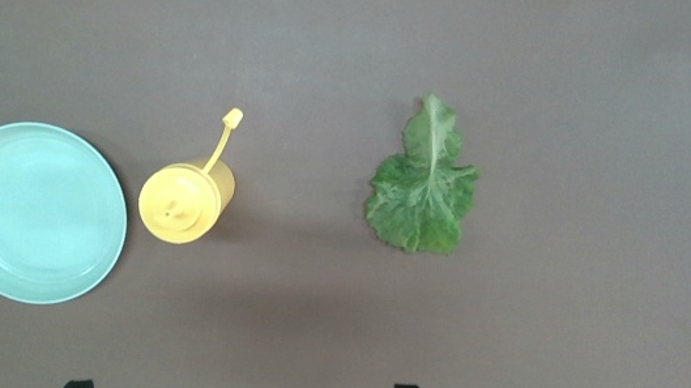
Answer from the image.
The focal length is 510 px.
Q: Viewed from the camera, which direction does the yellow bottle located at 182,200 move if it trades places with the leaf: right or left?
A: right
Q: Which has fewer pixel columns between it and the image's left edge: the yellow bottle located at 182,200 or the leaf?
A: the yellow bottle
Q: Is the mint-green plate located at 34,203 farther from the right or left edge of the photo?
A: right
